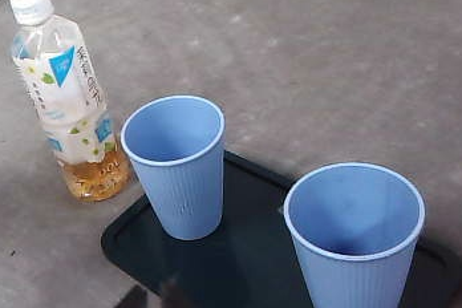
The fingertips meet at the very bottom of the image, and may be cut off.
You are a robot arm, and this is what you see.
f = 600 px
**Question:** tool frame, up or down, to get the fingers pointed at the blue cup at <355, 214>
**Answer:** down

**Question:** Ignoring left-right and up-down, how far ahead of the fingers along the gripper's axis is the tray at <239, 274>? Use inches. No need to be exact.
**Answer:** around 12 inches

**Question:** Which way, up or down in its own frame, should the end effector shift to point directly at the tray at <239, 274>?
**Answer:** down

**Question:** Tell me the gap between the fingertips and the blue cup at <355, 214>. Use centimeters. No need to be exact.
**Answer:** around 33 centimeters

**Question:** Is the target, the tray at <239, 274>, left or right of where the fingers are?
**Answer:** right

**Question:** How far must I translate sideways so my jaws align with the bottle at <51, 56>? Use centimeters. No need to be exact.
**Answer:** left 8 centimeters

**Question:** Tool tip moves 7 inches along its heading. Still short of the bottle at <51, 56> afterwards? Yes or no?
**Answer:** yes

